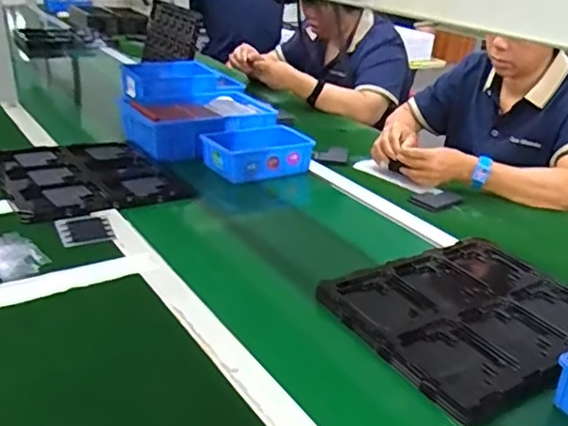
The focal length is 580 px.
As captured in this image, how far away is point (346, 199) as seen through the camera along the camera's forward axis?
3.922ft

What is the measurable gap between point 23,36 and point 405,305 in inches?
68.40

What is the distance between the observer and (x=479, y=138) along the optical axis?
4.455 ft

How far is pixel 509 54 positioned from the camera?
1.246 metres

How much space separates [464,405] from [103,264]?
20.47 inches

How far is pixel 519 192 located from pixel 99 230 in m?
0.762

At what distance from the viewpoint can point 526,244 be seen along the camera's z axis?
98.7cm

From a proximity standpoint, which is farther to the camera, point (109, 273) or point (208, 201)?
point (208, 201)

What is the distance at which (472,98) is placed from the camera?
4.632 ft

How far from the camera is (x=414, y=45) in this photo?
98.81 inches

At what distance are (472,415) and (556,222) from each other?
24.51 inches

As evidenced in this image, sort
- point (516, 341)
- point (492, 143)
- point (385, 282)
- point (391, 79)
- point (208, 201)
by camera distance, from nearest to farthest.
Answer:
point (516, 341) → point (385, 282) → point (208, 201) → point (492, 143) → point (391, 79)

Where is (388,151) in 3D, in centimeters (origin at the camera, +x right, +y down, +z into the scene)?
(22.3, -12.8, 122.7)

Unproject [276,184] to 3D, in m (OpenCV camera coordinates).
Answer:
(-0.011, -0.055, 1.189)

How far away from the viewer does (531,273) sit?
2.771ft

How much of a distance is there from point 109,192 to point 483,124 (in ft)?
2.813

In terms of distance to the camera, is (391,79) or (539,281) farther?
(391,79)

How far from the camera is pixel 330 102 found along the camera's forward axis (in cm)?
168.3

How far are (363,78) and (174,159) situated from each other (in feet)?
2.410

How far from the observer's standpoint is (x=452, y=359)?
0.646 metres

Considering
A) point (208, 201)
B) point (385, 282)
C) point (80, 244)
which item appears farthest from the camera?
point (208, 201)

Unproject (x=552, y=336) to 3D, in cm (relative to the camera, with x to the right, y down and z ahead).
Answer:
(34.1, 15.6, 69.2)
